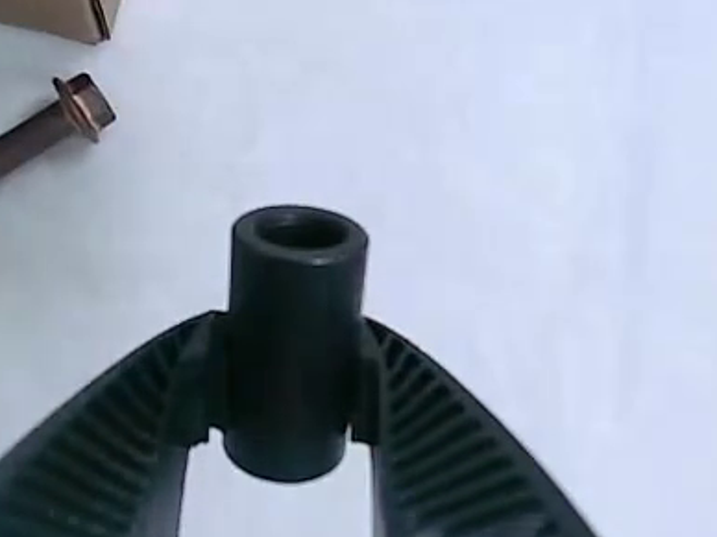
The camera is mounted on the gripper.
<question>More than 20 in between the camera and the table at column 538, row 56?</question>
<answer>no</answer>
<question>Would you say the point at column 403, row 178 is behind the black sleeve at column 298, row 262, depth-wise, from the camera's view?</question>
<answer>yes</answer>
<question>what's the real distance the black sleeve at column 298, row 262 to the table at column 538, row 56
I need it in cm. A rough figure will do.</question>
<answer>16 cm</answer>
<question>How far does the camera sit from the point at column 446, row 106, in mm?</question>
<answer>242 mm</answer>
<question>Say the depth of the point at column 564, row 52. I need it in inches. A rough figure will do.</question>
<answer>10 in</answer>
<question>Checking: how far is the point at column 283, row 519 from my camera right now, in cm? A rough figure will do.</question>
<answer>22 cm</answer>
